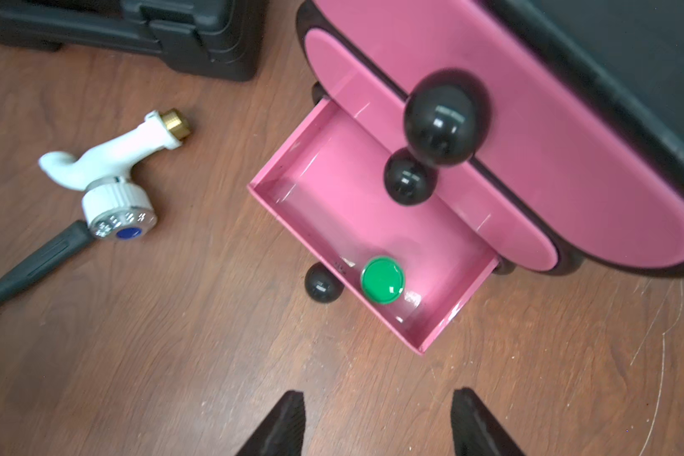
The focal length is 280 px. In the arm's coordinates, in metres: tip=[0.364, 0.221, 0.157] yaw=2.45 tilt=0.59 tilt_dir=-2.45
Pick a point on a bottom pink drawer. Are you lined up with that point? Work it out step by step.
Bottom pink drawer: pixel (317, 185)
Spot straight below the gripper: (364, 331)
Gap right in the picture ≈ -0.042 m
Gap up in the picture ≈ 0.117 m
Picture right, in the arm's axes = (cos(yaw), sin(yaw)) = (cos(2.45), sin(2.45)) = (-0.770, 0.638)
Picture up, in the arm's axes = (-sin(yaw), cos(yaw)) = (-0.638, -0.770)
Move = gap right × picture right + gap up × picture up = -0.042 × (-0.770, 0.638) + 0.117 × (-0.638, -0.770) = (-0.042, -0.117) m
New position = tip + move = (0.364, 0.221) + (-0.042, -0.117) = (0.322, 0.104) m
Length of the move = √((-0.042)² + (-0.117)²) = 0.124 m
Lined up (within 0.02 m)? 0.124 ≥ 0.02, so no
